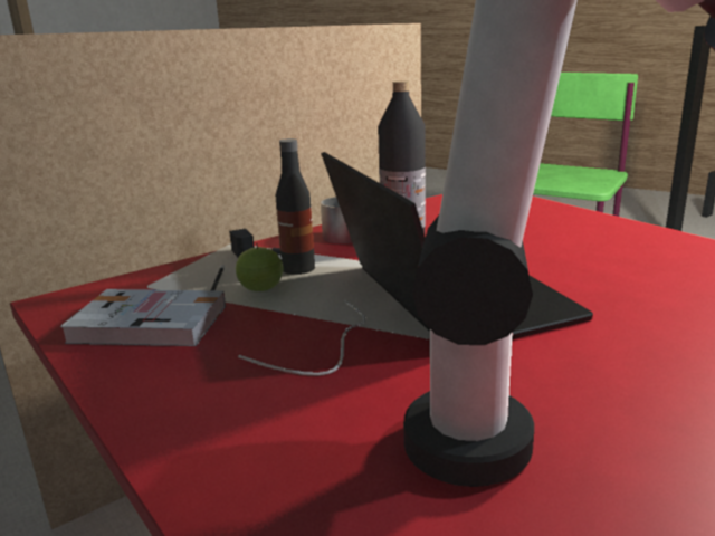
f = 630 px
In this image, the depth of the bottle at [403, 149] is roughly 114 cm.
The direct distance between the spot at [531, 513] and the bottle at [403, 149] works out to 73 cm.
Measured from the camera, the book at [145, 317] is 92 cm away.
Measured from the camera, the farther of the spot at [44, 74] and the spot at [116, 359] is the spot at [44, 74].
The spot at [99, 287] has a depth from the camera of 111 cm.
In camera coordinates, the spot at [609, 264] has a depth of 111 cm.
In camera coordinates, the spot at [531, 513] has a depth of 56 cm.
